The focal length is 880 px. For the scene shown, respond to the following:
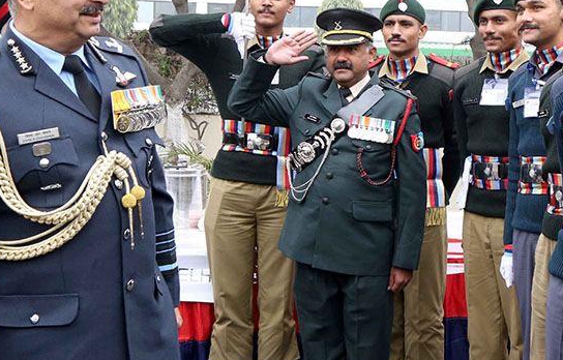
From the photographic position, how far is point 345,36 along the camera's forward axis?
4.35 metres

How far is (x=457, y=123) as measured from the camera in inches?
194

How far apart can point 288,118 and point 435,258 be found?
3.76 feet

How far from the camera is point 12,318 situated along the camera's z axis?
7.62ft

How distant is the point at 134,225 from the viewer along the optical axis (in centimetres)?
249

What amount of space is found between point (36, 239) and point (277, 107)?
92.6 inches

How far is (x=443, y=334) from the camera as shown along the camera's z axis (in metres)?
4.90

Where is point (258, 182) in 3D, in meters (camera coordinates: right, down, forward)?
(-0.13, 0.01, 4.86)

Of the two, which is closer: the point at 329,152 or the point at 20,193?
the point at 20,193

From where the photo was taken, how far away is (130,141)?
8.44ft

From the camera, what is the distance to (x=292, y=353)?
16.4ft

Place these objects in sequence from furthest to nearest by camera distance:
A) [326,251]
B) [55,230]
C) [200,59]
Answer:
[200,59] → [326,251] → [55,230]

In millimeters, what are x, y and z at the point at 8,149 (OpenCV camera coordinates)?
(-707, -80, 2302)

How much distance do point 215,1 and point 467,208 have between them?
145 ft

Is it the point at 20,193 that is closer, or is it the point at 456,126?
the point at 20,193

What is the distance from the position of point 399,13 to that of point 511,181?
149cm

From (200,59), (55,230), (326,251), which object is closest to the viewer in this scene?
(55,230)

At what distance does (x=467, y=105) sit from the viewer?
4.78 meters

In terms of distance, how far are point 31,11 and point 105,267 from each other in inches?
28.6

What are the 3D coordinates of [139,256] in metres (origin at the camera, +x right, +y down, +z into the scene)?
(-0.40, 0.22, 2.50)

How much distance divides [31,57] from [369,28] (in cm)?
236

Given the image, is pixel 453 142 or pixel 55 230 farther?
pixel 453 142

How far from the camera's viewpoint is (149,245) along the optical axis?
2.56 meters
